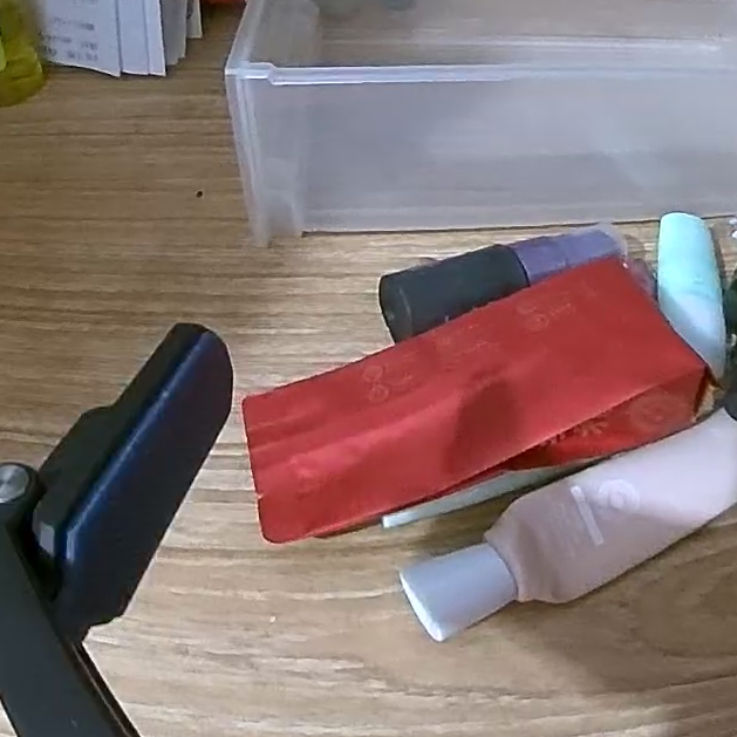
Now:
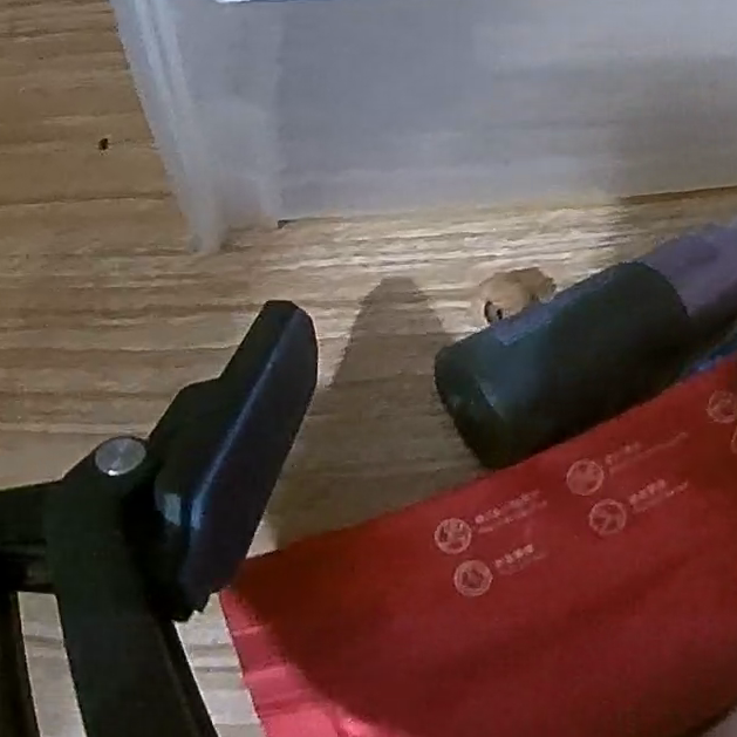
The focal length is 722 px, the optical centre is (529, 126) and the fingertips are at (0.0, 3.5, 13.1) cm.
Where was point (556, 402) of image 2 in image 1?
[437, 309]
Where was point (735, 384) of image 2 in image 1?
[538, 289]
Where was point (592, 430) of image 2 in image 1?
[453, 320]
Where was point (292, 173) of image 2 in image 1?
[312, 207]
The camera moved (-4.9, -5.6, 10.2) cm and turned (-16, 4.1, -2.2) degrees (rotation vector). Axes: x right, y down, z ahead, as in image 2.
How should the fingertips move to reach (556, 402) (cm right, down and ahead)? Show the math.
In image 1: (437, 309)
Lens distortion: small
With the camera's turn undone = (437, 309) rotated by (16, -4.1, 2.2) degrees = (384, 100)
Disparity in y = 100 - 402 = -302 px
Pixels from centre = 100 - 126 = -26 px
Depth = (focal length × move down - pixels from centre × move ahead) / disparity = (722 × (-5.6) - (-26) × 10.2) / (-302) = (-4043.2 - (-265.2)) / (-302) = -3778 / (-302) = 12.5 cm
Right of the camera ≈ 0.5 cm
Down from the camera ≈ 5.1 cm
From the fingertips = (right, down, depth) - fingertips = (0.5, 5.1, 12.5) - (0.0, 3.5, 13.1) = (0.5, 1.6, -0.6) cm
Between the fingers? maybe
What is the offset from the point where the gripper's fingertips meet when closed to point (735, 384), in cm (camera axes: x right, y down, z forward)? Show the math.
In image 1: (538, 289)
Lens distortion: significant, but it mostly cancels in the depth
With the camera's turn undone = (538, 289) rotated by (16, -4.1, 2.2) degrees = (484, 84)
Disparity in y = 84 - 384 = -300 px
Pixels from centre = 84 - 126 = -42 px
Depth = (focal length × move down - pixels from centre × move ahead) / disparity = (722 × (-5.6) - (-42) × 10.2) / (-300) = (-4043.2 - (-428.4)) / (-300) = -3614.8 / (-300) = 12.0 cm
Right of the camera ≈ 3.7 cm
Down from the camera ≈ 4.6 cm
From the fingertips = (right, down, depth) - fingertips = (3.7, 4.6, 12.0) - (0.0, 3.5, 13.1) = (3.7, 1.1, -1.1) cm
Between the fingers? maybe
